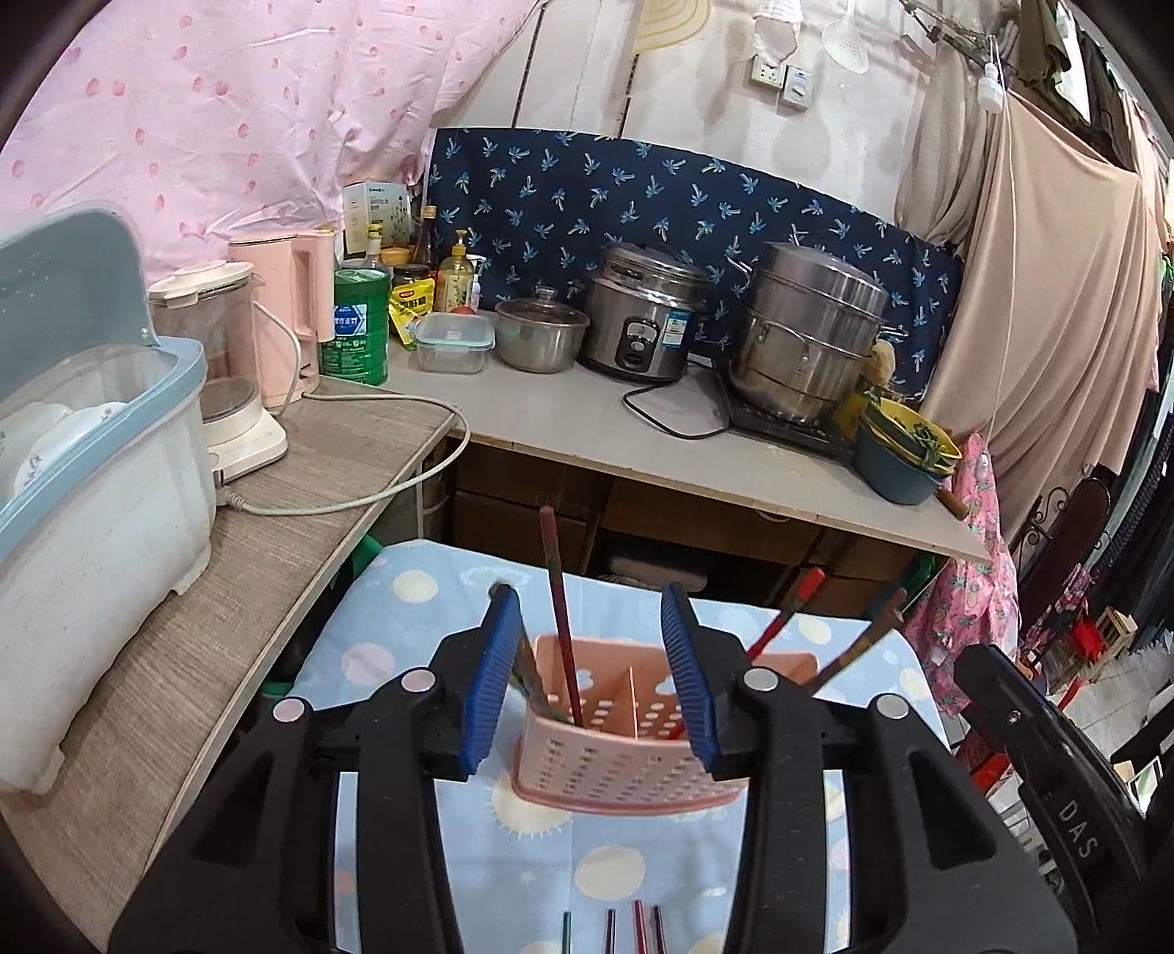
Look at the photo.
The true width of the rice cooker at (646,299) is 0.228 m.
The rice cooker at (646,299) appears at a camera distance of 0.802 m.
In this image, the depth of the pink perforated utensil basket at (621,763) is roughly 0.220 m.
